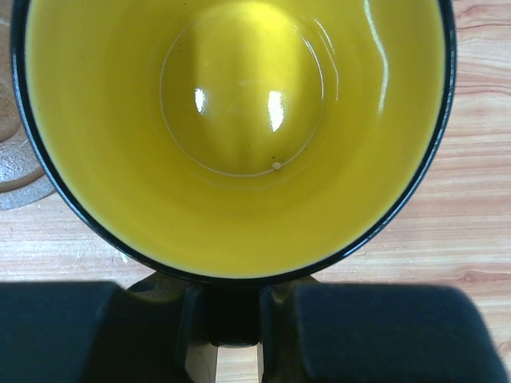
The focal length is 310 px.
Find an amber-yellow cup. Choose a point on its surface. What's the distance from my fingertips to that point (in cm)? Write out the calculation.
Where the fingertips would meet: pixel (239, 230), depth ≈ 14.9 cm
Amber-yellow cup: pixel (239, 120), depth ≈ 14.9 cm
Ahead = object depth − fingertip depth = 14.9 − 14.9 = 0.0 cm
Right of the fingertips ≈ 0.0 cm
Down from the fingertips ≈ -5.3 cm
Total distance = √(ahead² + right² + down²) = √(0.0² + 0.0² + (-5.3)²) = 5.3 cm
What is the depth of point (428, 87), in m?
0.084
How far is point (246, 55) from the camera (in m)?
0.145
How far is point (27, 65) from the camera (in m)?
0.072
